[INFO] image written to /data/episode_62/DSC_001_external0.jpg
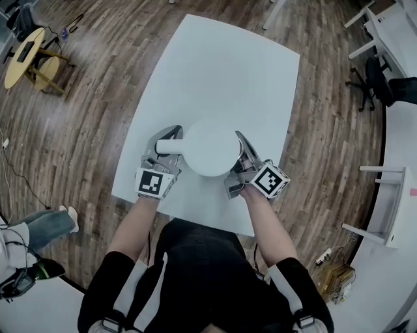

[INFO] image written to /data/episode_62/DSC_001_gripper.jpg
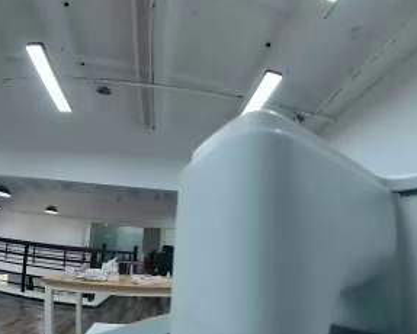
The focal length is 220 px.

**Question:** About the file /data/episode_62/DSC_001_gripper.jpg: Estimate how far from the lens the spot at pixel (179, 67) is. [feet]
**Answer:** Looks like 9.0 feet.

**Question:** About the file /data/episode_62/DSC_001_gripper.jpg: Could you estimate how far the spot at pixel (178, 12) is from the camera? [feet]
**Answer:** Approximately 6.6 feet.

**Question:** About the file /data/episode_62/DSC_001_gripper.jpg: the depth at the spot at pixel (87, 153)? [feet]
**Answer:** That's 11.7 feet.

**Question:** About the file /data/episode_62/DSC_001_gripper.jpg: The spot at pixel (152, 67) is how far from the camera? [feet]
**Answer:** I'd say 8.6 feet.

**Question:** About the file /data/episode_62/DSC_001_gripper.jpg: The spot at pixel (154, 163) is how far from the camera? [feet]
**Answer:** 12.2 feet from the camera.

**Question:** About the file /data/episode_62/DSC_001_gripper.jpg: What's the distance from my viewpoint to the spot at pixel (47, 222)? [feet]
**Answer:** Around 14.2 feet.

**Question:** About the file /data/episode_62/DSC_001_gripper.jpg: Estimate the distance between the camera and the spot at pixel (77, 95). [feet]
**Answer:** I'd say 10.5 feet.

